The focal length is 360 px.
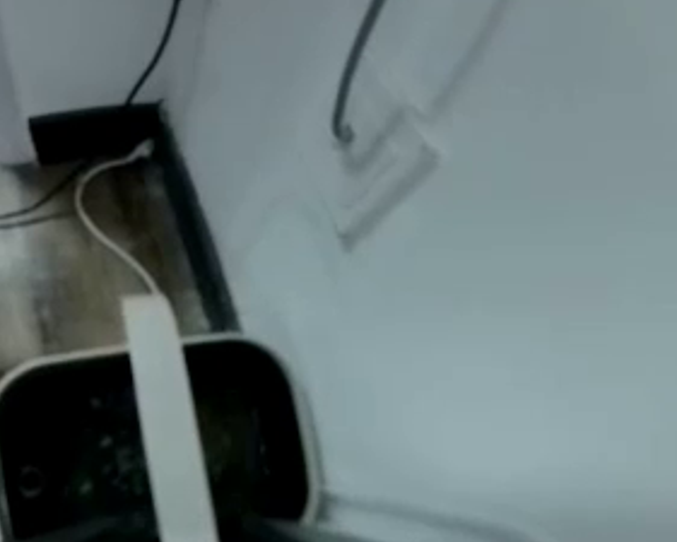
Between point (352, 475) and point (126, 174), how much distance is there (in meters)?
0.544

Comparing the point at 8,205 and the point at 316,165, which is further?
the point at 8,205

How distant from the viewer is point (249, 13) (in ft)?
0.939

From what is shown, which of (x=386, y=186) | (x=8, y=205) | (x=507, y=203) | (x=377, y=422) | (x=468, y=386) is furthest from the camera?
(x=8, y=205)

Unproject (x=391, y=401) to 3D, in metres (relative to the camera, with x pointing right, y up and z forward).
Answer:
(0.037, -0.080, 0.232)

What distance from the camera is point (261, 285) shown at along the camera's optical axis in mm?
366

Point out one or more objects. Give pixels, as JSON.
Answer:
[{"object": "container", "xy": [59, 451]}, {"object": "white wall", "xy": [666, 172]}]

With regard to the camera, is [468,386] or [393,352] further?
[393,352]

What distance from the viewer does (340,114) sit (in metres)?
0.202

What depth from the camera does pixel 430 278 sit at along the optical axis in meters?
0.201

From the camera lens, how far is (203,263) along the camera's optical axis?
46.9cm

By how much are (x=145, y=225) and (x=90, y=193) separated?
10.6 cm

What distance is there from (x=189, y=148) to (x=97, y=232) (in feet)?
0.604

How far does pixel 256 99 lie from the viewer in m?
0.310

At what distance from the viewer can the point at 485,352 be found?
0.178 m

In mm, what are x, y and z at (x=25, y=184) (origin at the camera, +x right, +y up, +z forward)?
(-465, 165, 428)

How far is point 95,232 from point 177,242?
0.127 meters

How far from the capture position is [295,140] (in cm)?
27.8
